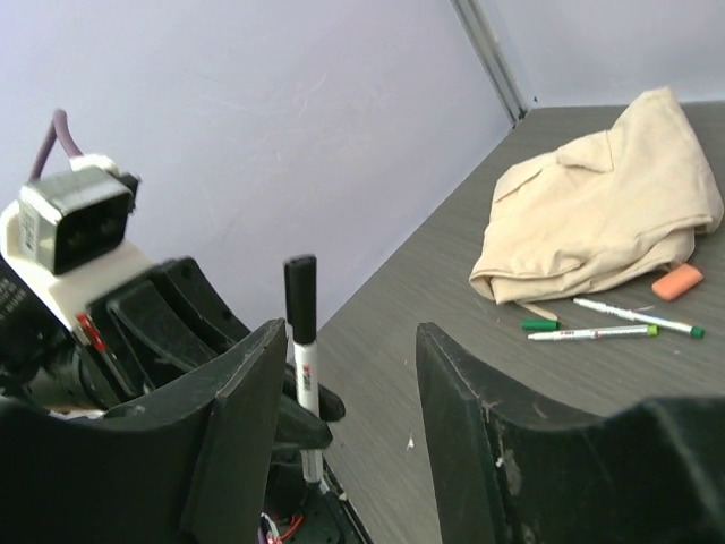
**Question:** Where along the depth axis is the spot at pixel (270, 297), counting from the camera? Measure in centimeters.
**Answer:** about 81.6 centimeters

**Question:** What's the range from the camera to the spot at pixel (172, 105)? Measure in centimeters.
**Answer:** about 65.4 centimeters

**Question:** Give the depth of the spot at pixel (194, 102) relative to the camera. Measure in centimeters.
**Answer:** about 66.6 centimeters

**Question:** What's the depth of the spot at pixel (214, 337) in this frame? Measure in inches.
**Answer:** about 9.2 inches

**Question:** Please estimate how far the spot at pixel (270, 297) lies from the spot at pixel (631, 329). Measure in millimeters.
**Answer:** about 572 millimeters

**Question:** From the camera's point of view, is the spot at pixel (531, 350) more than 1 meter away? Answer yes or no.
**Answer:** no

